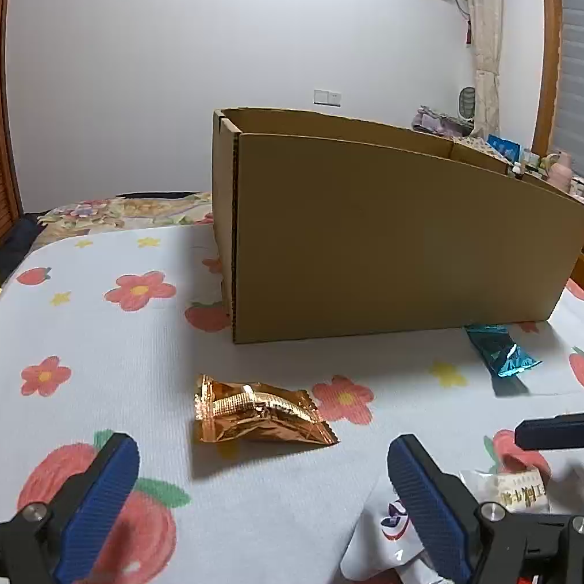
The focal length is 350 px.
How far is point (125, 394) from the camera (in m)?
0.18
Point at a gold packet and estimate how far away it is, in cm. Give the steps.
Position in the image: (262, 412)
Edge pixels: (265, 440), (268, 385)
Span in pixels = sqrt((268 - 265)**2 + (440 - 385)**2) = 55 px
Physical span ~ 2.6 cm
Depth = focal length * physical span / span in pixels = 350 * 2.6 / 55 = 16.5 cm
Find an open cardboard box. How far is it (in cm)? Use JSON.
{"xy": [383, 249], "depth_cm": 18.4}
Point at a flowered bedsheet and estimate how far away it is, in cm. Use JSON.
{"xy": [164, 536], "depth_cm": 12.2}
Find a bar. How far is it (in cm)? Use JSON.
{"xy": [518, 488], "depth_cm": 12.2}
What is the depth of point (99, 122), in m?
1.52
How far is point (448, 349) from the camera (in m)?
0.22
